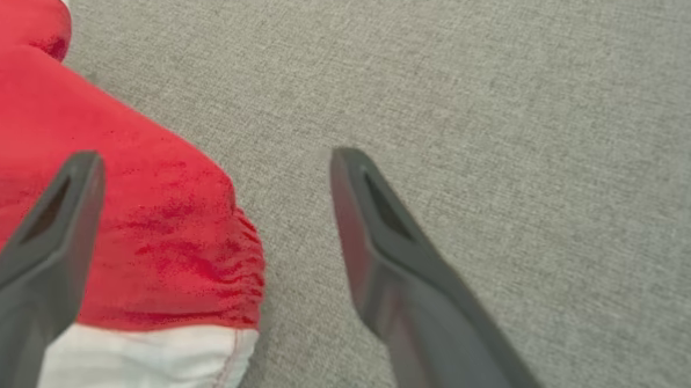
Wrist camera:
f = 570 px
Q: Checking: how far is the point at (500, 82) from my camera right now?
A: 22.1 cm
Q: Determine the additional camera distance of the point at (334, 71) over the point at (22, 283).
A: 15.3 cm
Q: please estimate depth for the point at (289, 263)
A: 18.0 cm
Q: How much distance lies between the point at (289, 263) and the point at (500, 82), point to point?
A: 10.3 cm
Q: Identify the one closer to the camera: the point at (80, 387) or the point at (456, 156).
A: the point at (80, 387)
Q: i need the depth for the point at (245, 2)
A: 25.0 cm
